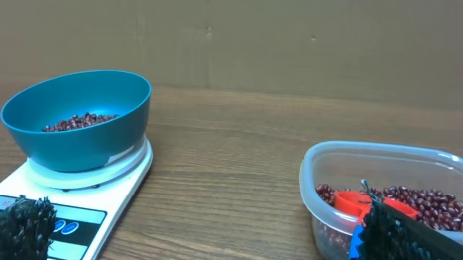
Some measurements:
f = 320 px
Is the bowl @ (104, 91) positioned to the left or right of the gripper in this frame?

left

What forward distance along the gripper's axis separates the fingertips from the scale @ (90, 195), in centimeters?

19.6

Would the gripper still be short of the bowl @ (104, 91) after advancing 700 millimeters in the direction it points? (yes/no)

no

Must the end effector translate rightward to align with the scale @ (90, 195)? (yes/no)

no

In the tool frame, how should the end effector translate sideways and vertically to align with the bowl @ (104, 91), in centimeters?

left 15.2, down 10.6

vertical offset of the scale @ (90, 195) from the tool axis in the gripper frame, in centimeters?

down 16.2

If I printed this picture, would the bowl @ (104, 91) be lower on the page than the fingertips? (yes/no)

no

